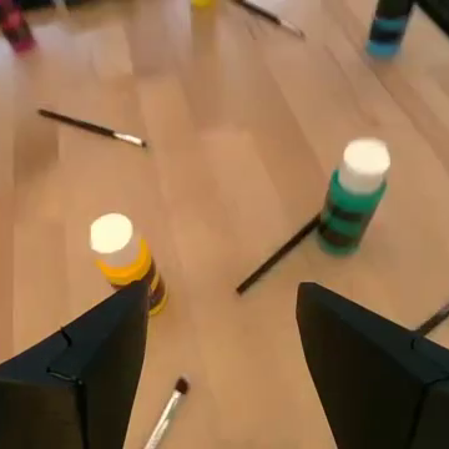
**Question:** the small brush at (182, 386) less than 11 inches from the end effector fingertips
Yes or no?
**Answer:** Yes

